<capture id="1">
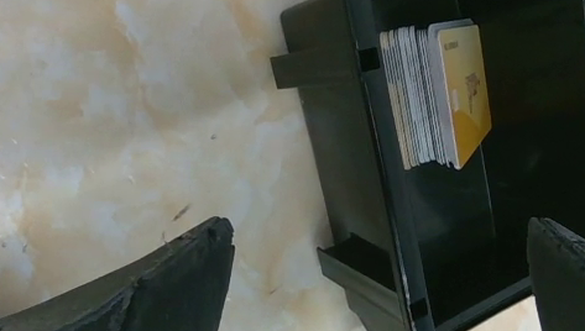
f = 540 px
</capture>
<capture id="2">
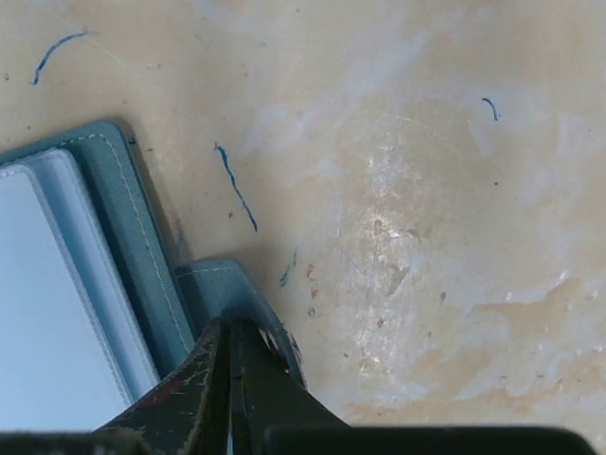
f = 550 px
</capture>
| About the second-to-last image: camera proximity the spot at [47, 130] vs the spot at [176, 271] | the spot at [176, 271] |
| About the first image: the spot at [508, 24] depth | 24 cm |
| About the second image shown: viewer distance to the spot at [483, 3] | 14 cm |
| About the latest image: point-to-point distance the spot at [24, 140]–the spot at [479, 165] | 12 cm |
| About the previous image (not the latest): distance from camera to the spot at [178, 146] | 23 cm |
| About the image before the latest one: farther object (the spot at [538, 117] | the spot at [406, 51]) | the spot at [538, 117] |
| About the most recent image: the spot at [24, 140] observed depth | 13 cm |
